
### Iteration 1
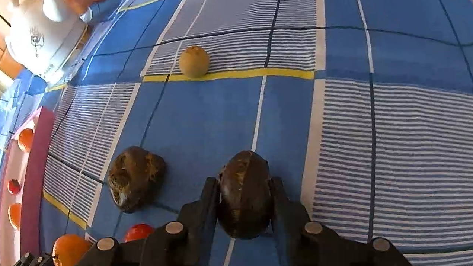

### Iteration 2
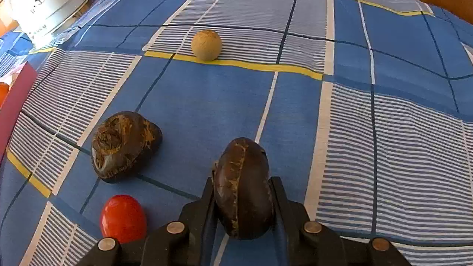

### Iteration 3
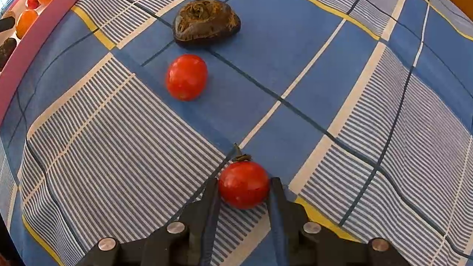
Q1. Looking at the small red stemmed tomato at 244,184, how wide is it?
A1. About 0.026 meters, judging by the image.

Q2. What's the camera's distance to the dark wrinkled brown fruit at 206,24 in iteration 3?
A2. Estimated at 0.145 meters.

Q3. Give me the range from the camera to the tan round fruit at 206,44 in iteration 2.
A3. Approximately 0.172 meters.

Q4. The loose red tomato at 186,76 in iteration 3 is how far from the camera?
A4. About 0.131 meters.

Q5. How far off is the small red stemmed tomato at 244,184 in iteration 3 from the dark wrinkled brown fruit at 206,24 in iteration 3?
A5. Roughly 0.108 meters in a straight line.

